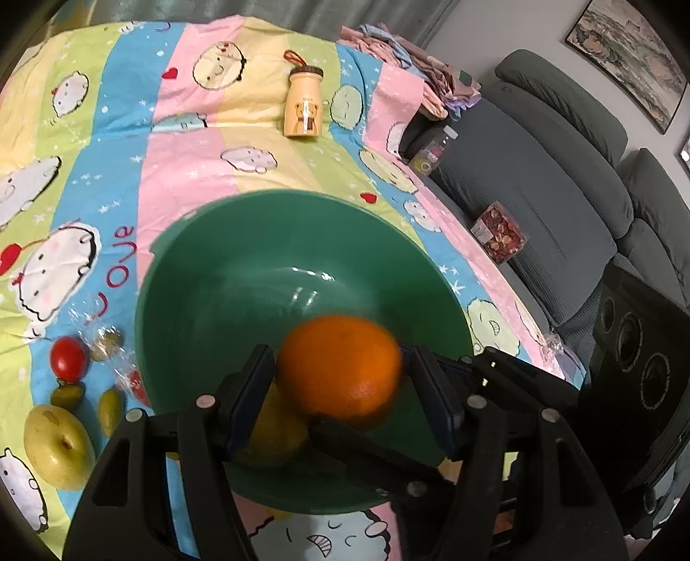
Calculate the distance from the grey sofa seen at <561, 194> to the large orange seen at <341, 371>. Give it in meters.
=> 0.788
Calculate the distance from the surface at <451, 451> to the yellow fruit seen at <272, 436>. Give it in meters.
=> 0.093
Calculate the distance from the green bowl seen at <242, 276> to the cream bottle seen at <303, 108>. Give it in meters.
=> 0.339
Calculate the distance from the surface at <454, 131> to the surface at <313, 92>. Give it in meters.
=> 0.405
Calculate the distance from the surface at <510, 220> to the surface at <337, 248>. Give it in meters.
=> 0.499
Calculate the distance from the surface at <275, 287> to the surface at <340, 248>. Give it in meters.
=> 0.064
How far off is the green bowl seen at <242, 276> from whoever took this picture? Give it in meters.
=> 0.199
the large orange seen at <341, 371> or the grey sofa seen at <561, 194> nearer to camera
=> large orange
